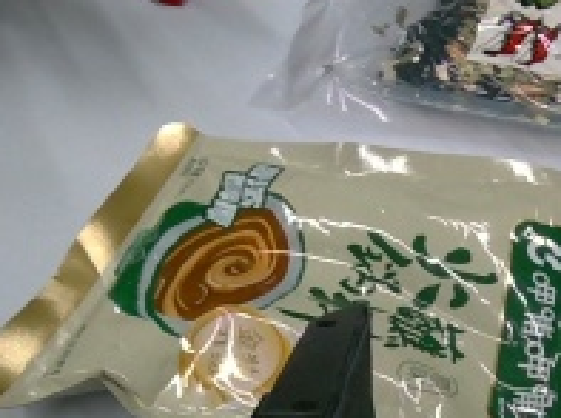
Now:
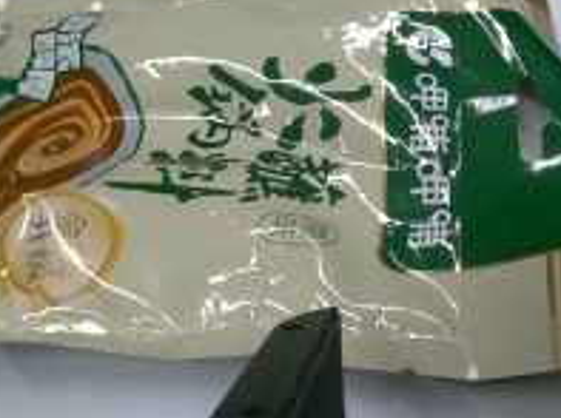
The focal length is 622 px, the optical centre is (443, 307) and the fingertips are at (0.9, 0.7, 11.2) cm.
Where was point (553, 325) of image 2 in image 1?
out of view
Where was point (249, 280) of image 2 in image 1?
[384, 414]
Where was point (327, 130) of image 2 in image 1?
[456, 301]
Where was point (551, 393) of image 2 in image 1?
out of view
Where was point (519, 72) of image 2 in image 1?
out of view
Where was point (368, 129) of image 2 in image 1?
[490, 308]
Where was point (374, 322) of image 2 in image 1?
out of view
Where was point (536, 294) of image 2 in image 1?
out of view
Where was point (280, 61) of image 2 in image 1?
[427, 240]
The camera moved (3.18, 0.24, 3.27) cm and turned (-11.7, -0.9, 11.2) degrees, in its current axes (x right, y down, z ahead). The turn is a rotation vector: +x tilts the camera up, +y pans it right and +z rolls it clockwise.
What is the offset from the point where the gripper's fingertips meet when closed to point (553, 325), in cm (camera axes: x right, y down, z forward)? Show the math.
Match in image 1: out of view, so can't triangulate
Depth ≈ 12.5 cm
Right of the camera = (x − centre x) × depth ÷ focal length = (553 − 443) × 12.5 ÷ 622 = 2.2 cm
Down from the camera = (y − centre y) × depth ÷ focal length = (325 − 307) × 12.5 ÷ 622 = 0.4 cm
Offset = (right, down, depth) − fingertips = (2.2, 0.4, 12.5) − (0.9, 0.7, 11.2) = (1.3, -0.3, 1.3) cm
Would closing now pinch that exact spot? maybe
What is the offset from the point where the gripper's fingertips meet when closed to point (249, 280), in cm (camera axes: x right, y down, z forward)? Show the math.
Match in image 1: (384, 414)
Lens distortion: small
With the camera's turn undone = (384, 414) rotated by (11.7, 0.9, -11.2) degrees = (404, 295)
Shift in x = 404 − 249 = 155 px
Pixels from centre = 404 − 443 = -39 px
Depth = (focal length × move right − pixels from centre × move ahead) ÷ shift = (622 × 3.18 − (-39) × 3.27) ÷ 155 = (1977.96 − (-127.53)) ÷ 155 = 2105.49 ÷ 155 = 13.6 cm
Right of the camera = (x − centre x) × depth ÷ focal length = (249 − 443) × 13.6 ÷ 622 = -4.2 cm
Down from the camera = (y − centre y) × depth ÷ focal length = (280 − 307) × 13.6 ÷ 622 = -0.6 cm
Offset = (right, down, depth) − fingertips = (-4.2, -0.6, 13.6) − (0.9, 0.7, 11.2) = (-5.1, -1.3, 2.4) cm
Would closing now pinch that exact spot? no
